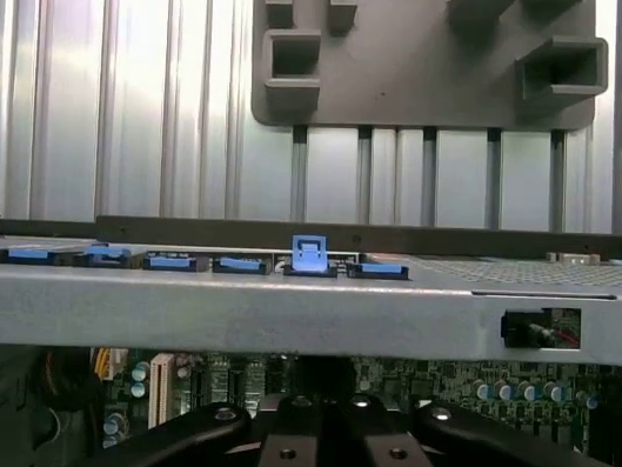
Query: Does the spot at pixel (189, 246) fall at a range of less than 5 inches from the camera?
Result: No
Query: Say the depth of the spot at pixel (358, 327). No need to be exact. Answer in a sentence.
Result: The distance between the lens and the spot at pixel (358, 327) is 4 inches.
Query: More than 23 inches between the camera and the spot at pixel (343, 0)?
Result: No
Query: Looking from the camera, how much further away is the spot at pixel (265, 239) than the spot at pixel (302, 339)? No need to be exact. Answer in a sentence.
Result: From the camera, the spot at pixel (265, 239) is more distant than the spot at pixel (302, 339) by 6 inches.
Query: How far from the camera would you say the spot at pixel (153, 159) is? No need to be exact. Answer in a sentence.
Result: The estimated depth of the spot at pixel (153, 159) from the camera is 11 inches.
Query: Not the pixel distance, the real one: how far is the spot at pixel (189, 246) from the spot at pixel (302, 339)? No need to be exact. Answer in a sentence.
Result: distance from the spot at pixel (189, 246) to the spot at pixel (302, 339) is roughly 7 inches
